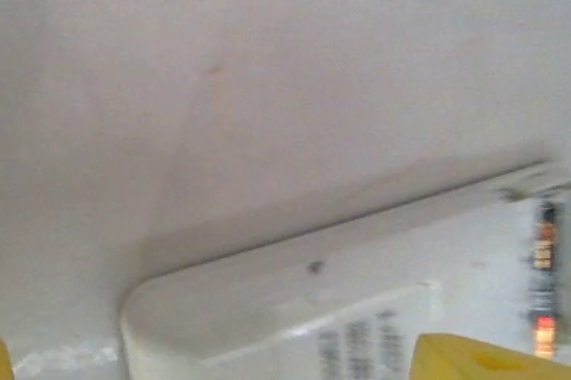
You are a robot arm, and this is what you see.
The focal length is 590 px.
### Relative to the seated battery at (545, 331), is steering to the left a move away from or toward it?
away from

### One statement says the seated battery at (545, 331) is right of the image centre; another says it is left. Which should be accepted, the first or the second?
the first

